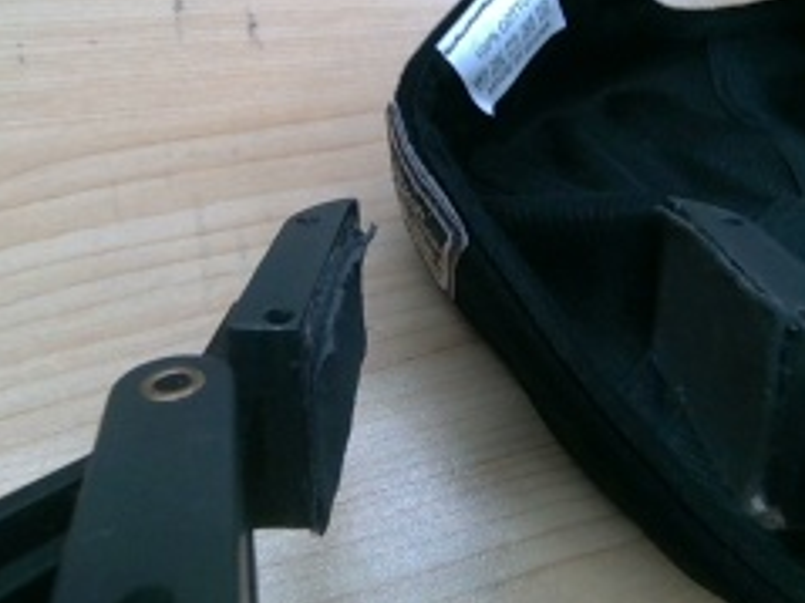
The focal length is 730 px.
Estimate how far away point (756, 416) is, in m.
0.076
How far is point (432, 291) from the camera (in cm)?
17.0
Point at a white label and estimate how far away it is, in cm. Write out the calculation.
Position in the image: (506, 32)
Endpoints: (469, 3), (530, 56)
Apparent span = √((530 - 469)² + (56 - 3)²) = 81 px
True span ≈ 1.7 cm
Distance = focal length × true span / apparent span = 730 × 1.7 / 81 = 15.3 cm
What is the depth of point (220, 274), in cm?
16.5
